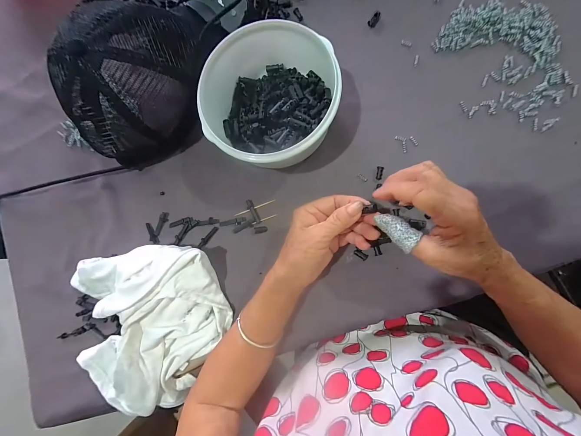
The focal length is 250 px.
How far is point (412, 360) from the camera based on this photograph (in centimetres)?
26.1

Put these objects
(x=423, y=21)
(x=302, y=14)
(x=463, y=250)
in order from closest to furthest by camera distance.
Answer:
1. (x=463, y=250)
2. (x=423, y=21)
3. (x=302, y=14)

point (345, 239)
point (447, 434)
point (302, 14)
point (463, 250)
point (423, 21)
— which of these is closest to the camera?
point (447, 434)

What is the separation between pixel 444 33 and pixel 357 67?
0.373 feet

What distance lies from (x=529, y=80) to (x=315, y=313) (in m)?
0.389

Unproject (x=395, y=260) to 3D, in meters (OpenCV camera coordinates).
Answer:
(0.131, 0.053, 0.307)

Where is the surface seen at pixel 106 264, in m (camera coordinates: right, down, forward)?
(-0.240, 0.061, 0.322)

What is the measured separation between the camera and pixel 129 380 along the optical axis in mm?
324

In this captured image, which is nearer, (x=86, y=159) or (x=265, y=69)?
(x=265, y=69)

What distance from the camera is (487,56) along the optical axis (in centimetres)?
31.1

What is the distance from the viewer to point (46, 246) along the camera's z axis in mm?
386

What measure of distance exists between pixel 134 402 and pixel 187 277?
0.634 ft

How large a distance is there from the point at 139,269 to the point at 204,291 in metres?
0.084

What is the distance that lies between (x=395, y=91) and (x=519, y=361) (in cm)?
39.4

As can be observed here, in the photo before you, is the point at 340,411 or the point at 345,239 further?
the point at 345,239

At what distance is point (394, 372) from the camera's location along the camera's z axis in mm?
254

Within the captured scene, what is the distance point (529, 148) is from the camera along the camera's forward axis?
0.971ft

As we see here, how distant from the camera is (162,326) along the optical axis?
0.313 meters

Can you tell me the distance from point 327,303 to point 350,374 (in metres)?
0.085

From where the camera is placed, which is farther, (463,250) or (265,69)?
(265,69)

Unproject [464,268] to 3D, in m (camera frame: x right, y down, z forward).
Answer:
(0.154, 0.044, 0.218)

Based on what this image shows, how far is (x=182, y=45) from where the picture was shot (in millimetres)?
301

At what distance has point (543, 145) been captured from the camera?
292 mm
